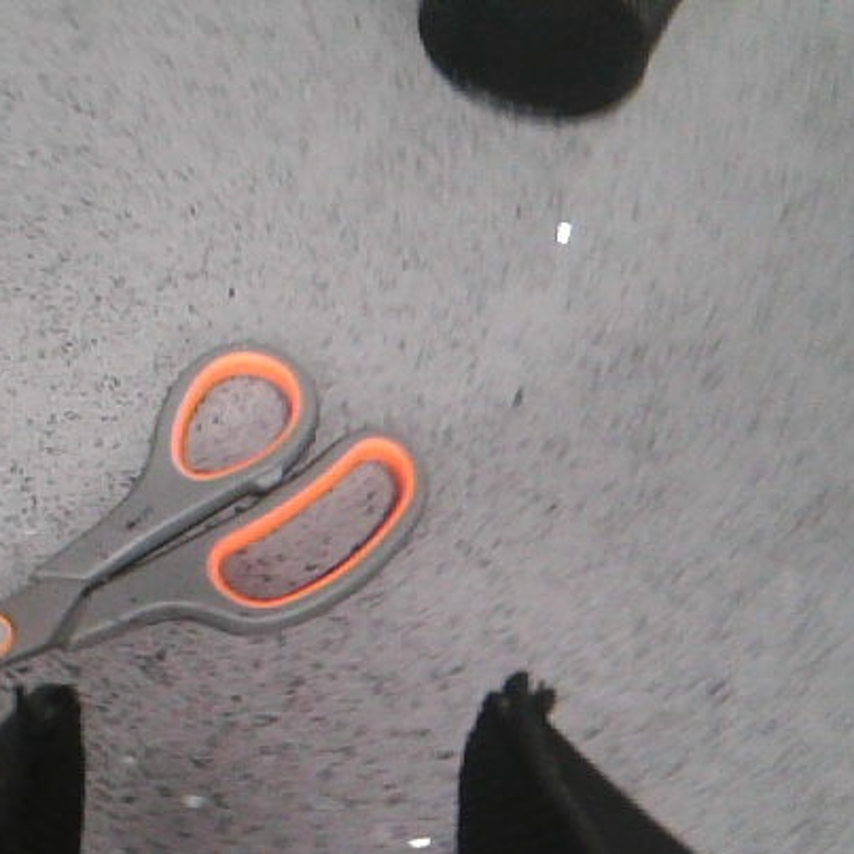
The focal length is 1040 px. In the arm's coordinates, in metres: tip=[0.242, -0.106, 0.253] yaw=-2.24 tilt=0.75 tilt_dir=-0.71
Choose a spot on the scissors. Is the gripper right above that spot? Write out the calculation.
Scissors: at (138, 571)
Where the gripper would land: (230, 834)
Gap right in the picture ≈ -0.027 m
Gap up in the picture ≈ 0.062 m
Picture right, in the arm's axes = (cos(yaw), sin(yaw)) = (cos(-2.24), sin(-2.24)) = (-0.620, -0.784)
Picture up, in the arm's axes = (-sin(yaw), cos(yaw)) = (0.784, -0.620)
Move = gap right * picture right + gap up * picture up = -0.027 * (-0.620, -0.784) + 0.062 * (0.784, -0.620) = (0.065, -0.017) m
New position = tip + move = (0.242, -0.106) + (0.065, -0.017) = (0.307, -0.123) m
Distance to move = sqrt(0.065^2 + (-0.017)^2) = 0.067 m
Lined up (within 0.02 m)? 0.067 >= 0.02, so no
